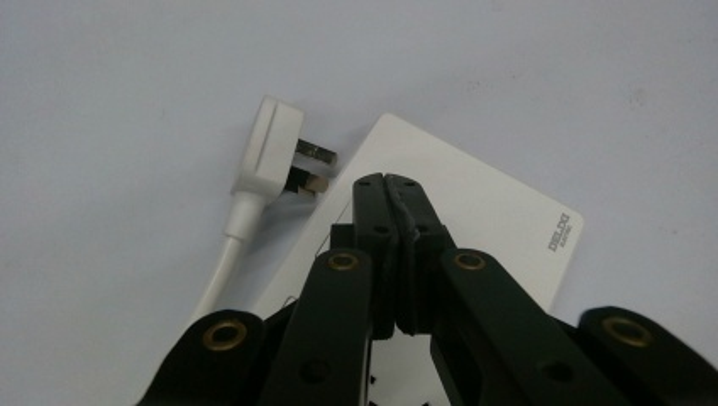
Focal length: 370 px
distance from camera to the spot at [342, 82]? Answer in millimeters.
178 millimeters

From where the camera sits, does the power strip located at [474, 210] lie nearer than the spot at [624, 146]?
Yes

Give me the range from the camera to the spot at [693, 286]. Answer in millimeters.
150 millimeters

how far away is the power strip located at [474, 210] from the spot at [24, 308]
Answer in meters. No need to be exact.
0.18 meters

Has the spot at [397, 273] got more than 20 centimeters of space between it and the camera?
No

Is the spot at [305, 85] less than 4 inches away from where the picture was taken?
No

